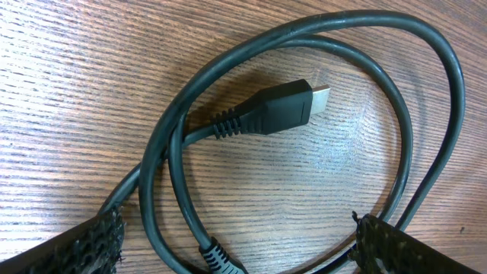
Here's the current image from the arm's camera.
Taken left-right from the claw, the coil located at (x=457, y=99) is located 126 mm to the right.
The camera sees the coil located at (x=457, y=99) at a depth of 143 mm.
In the wrist camera image, the vertical offset of the coil located at (x=457, y=99) from the gripper's pointing line is 29 mm up.
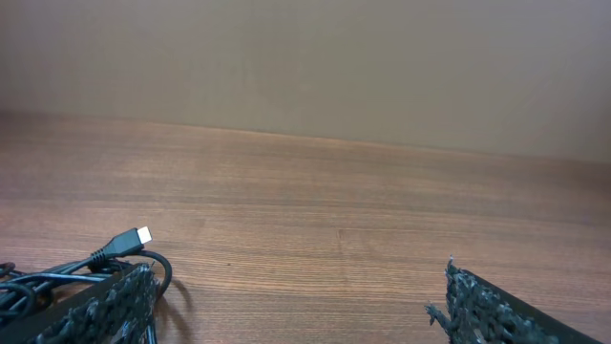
Taken left-right from the claw, the plug located at (x=142, y=234) is located 153 mm to the left.
The camera sees the plug located at (x=142, y=234) at a depth of 288 mm.
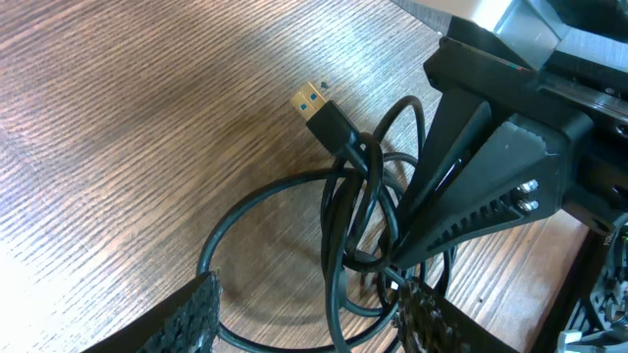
Taken left-right from the claw, the USB plug is located 2 mm to the right.
The camera sees the USB plug at a depth of 135 mm.
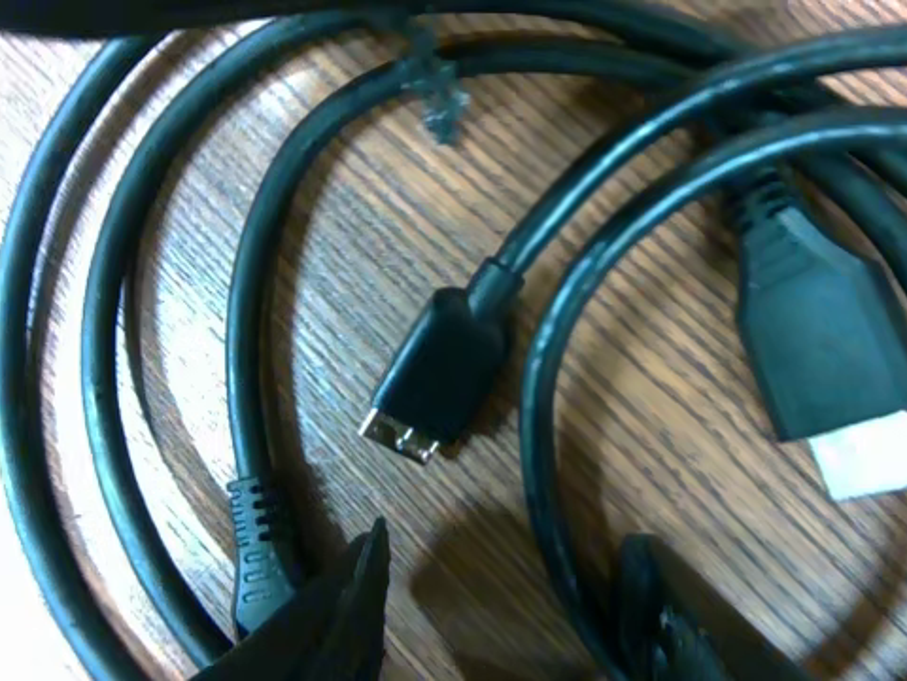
Taken left-right from the claw, the small silver-tipped plug located at (x=427, y=386) is located 13 mm to the left.
The camera sees the small silver-tipped plug located at (x=427, y=386) at a depth of 95 mm.
